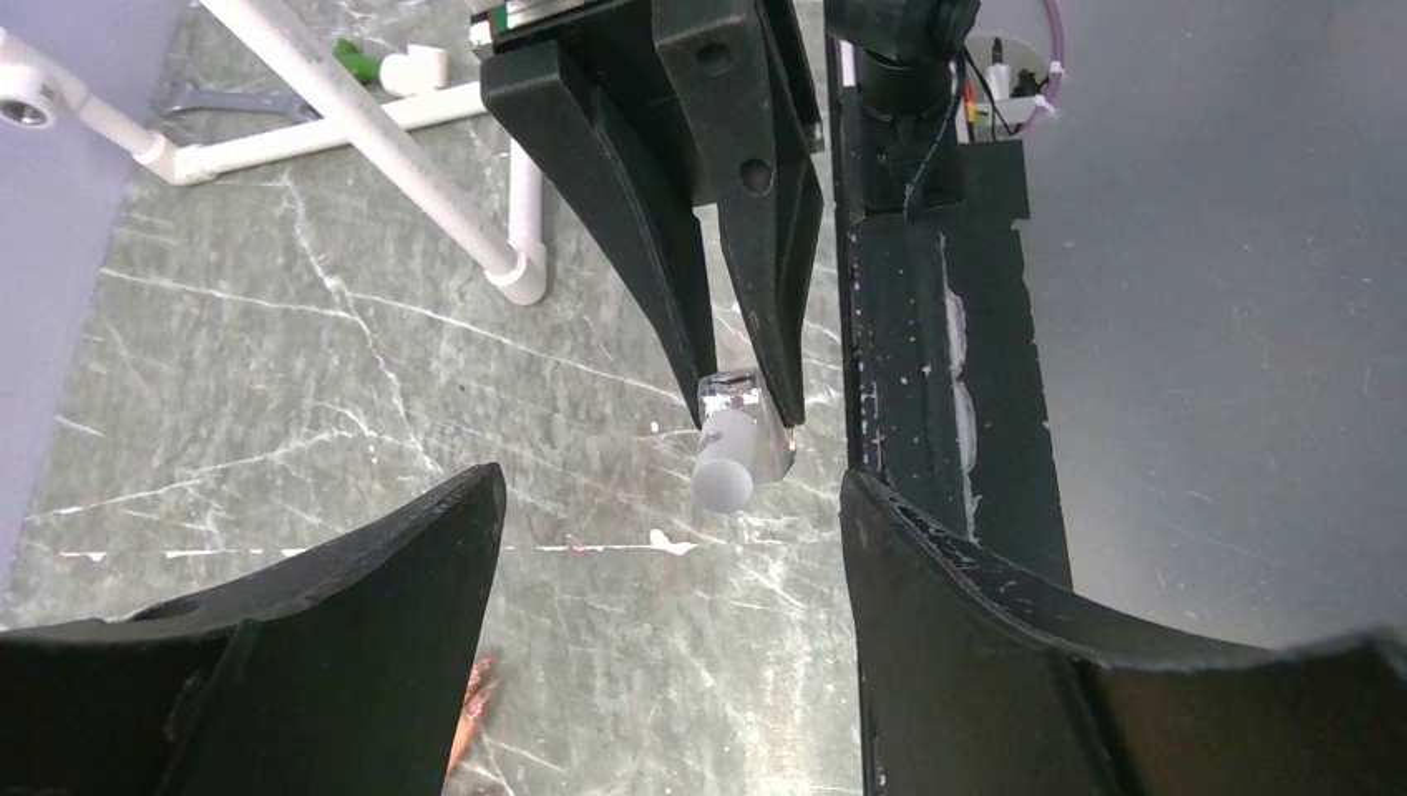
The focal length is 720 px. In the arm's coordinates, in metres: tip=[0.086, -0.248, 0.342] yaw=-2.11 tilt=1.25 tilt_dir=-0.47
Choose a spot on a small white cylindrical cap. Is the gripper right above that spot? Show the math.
Small white cylindrical cap: at (730, 438)
Spot straight below the gripper: (704, 515)
Gap right in the image ≈ 0.006 m
Gap up in the image ≈ 0.019 m
Image right, in the arm's axes = (cos(yaw), sin(yaw)) = (cos(-2.11), sin(-2.11)) = (-0.513, -0.858)
Image up, in the arm's axes = (-sin(yaw), cos(yaw)) = (0.858, -0.513)
Move = gap right · image right + gap up · image up = 0.006 · (-0.513, -0.858) + 0.019 · (0.858, -0.513) = (0.013, -0.015) m
Target = tip + move = (0.086, -0.248) + (0.013, -0.015) = (0.099, -0.263) m
Length of the move = √(0.013² + (-0.015)²) = 0.01985 m
Lined up (within 0.02 m)? 0.01985 < 0.02, so yes
